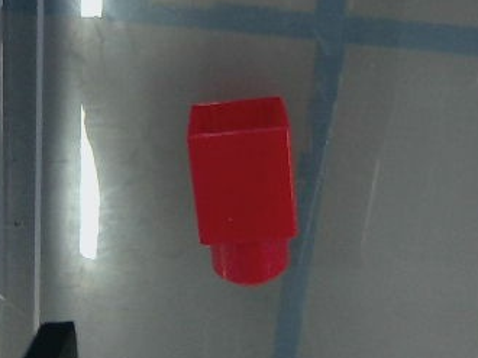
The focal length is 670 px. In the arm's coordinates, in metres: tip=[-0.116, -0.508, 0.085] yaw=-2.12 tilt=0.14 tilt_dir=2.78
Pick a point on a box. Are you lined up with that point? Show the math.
Box: pixel (245, 181)
Going straight down, the gripper lands at: (262, 243)
Error right in the image ≈ -0.005 m
Error up in the image ≈ 0.020 m
Image right, in the arm's axes = (cos(yaw), sin(yaw)) = (cos(-2.12), sin(-2.12)) = (-0.522, -0.853)
Image up, in the arm's axes = (-sin(yaw), cos(yaw)) = (0.853, -0.522)
Move = error right * image right + error up * image up = -0.005 * (-0.522, -0.853) + 0.020 * (0.853, -0.522) = (0.020, -0.006) m
Target = tip + move = (-0.116, -0.508) + (0.020, -0.006) = (-0.096, -0.514) m
Length of the move = sqrt(0.020^2 + (-0.006)^2) = 0.021 m
Lined up (within 0.02 m)? 0.021 >= 0.02, so no
